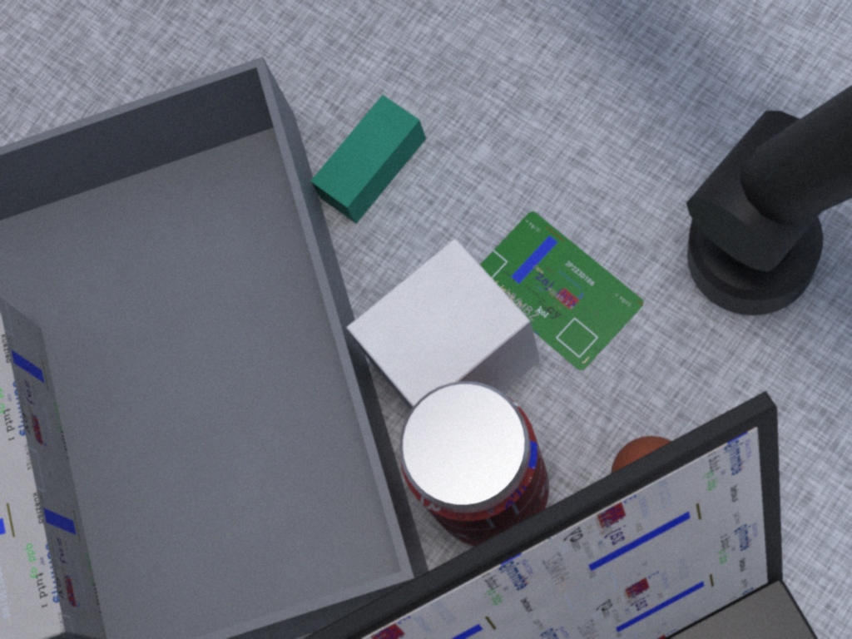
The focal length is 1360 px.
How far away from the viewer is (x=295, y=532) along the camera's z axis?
29.36 inches

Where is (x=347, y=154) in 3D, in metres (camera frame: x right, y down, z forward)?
(-0.045, -0.095, 0.782)

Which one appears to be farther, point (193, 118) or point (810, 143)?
point (193, 118)

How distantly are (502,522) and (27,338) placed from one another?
302mm

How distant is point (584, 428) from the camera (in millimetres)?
742

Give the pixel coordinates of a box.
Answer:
(446, 329)

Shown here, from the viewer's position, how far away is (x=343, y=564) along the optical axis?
73.7 centimetres

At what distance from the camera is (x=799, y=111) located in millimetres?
778

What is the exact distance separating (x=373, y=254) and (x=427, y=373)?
12.9 centimetres

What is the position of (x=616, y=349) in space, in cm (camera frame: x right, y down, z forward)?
(10.6, 1.6, 75.3)

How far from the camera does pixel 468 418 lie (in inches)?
24.71

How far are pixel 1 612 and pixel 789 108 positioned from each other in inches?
20.13

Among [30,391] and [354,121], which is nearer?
[30,391]

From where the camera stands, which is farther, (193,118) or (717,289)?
(193,118)

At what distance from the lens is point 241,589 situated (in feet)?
2.431

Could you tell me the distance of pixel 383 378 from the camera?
0.762 m

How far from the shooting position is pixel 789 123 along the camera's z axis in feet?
2.123

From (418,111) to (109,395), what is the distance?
24.7 centimetres

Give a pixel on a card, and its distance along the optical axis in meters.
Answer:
(561, 289), 0.767 meters
